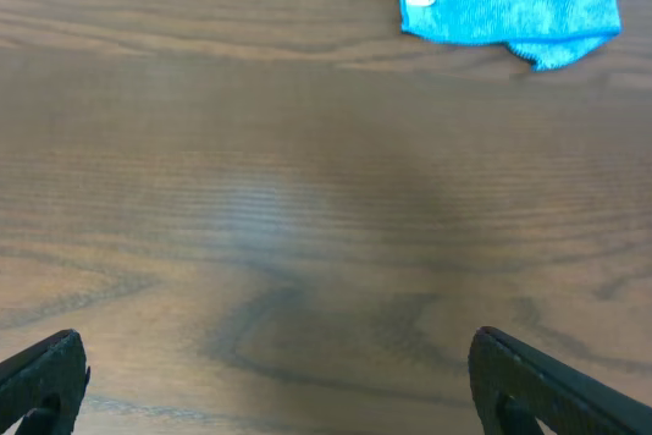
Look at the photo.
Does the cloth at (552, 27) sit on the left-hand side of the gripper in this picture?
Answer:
no
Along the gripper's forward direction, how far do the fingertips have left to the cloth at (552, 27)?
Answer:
0.287 metres
